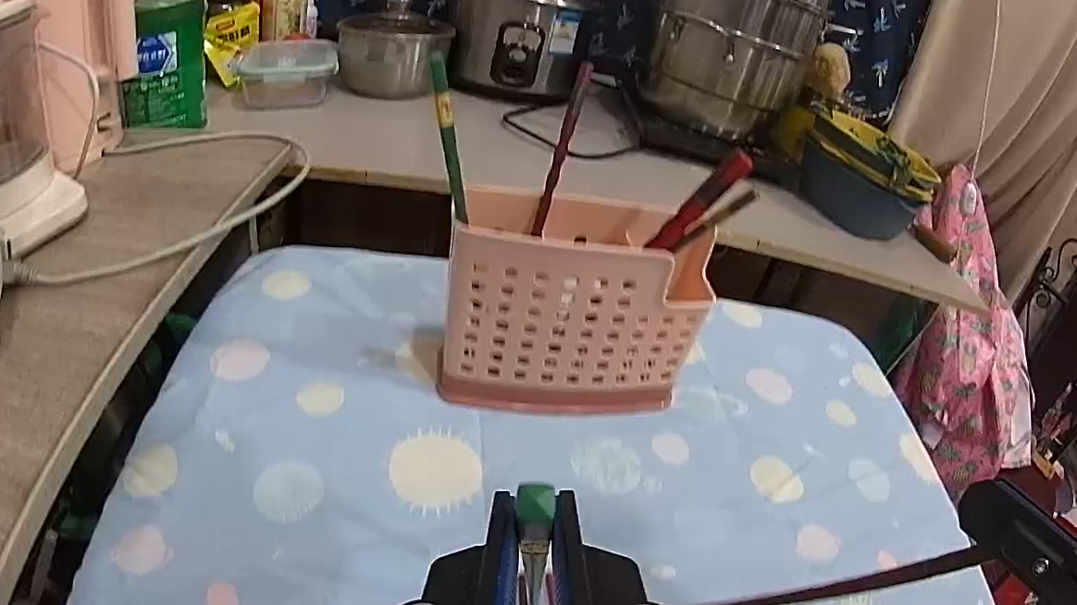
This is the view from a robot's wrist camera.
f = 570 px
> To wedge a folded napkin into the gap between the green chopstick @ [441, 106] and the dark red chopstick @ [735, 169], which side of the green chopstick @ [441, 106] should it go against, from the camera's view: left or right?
right
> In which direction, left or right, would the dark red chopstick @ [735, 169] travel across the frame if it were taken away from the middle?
right
